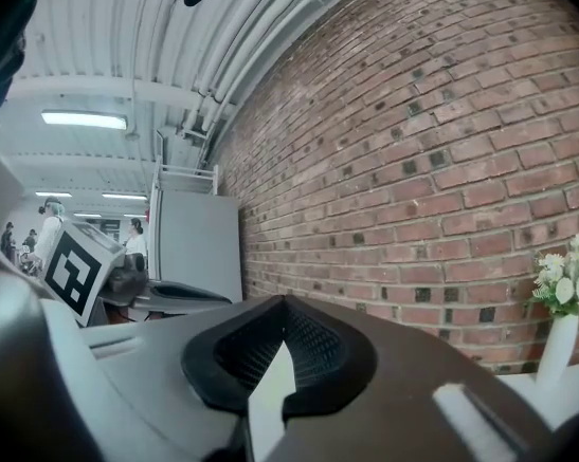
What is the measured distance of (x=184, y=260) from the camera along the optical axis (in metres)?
0.802

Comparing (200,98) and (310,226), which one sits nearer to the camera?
(310,226)

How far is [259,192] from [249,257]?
0.444 meters

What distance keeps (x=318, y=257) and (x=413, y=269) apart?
0.341 meters

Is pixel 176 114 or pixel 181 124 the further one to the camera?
pixel 181 124

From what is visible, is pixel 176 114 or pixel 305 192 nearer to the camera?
pixel 305 192

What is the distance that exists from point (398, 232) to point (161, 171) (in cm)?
175.8

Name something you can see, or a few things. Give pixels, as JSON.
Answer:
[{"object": "flower vase", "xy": [559, 335]}]

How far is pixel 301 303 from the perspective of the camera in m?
0.099

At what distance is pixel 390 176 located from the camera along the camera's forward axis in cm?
41.4

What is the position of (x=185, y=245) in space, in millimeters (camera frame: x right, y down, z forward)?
(-587, 90, 816)

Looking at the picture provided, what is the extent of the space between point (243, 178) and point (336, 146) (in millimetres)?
816

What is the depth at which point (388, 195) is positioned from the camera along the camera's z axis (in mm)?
421

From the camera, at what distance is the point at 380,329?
2.45 inches

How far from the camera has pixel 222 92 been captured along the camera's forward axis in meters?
1.064

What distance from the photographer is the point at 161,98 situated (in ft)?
3.567

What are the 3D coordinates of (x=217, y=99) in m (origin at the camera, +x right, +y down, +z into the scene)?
(-0.675, -1.218, 1.145)

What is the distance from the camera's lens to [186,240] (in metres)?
0.821
